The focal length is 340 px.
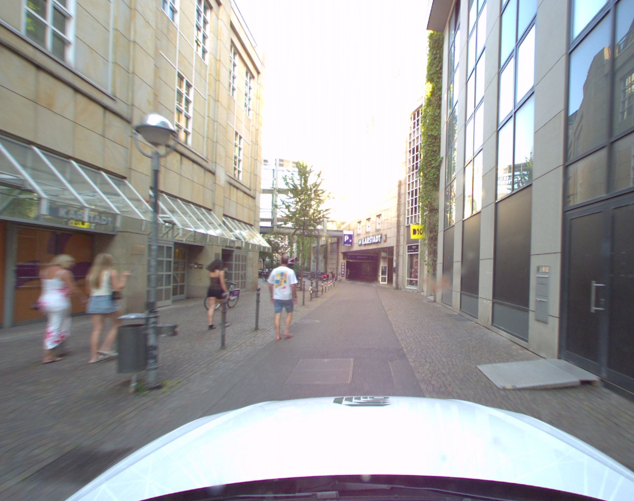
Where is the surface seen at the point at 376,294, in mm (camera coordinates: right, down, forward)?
(3653, 2600, 20049)

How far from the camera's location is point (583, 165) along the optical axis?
4914 millimetres

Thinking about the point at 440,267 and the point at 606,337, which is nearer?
the point at 606,337

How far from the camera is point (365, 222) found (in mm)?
32090

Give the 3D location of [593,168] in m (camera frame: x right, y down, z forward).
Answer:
(4.21, -1.24, 4.80)

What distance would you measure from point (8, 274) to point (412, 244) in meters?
20.4

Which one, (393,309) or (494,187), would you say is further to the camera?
(393,309)

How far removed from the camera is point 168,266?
13178mm

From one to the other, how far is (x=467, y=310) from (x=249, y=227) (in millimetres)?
13293

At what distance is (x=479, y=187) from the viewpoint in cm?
937

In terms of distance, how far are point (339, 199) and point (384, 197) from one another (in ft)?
30.1

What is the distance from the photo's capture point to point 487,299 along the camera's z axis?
8.16m

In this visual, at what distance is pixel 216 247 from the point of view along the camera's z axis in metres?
15.9

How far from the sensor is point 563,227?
4.94 metres

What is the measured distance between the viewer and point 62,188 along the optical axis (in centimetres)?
768

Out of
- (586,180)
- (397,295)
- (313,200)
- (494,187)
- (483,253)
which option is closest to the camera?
(586,180)

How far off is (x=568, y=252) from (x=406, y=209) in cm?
2002

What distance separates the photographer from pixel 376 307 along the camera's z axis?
13132 mm

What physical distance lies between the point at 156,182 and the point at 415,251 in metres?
20.4

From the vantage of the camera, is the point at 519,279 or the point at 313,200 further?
the point at 313,200

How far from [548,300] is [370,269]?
1497 inches

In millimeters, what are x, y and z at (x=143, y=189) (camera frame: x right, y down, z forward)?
(-5099, -1760, 11014)

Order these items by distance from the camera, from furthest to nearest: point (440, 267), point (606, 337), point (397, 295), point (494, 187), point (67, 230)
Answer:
point (397, 295) > point (440, 267) > point (67, 230) > point (494, 187) > point (606, 337)
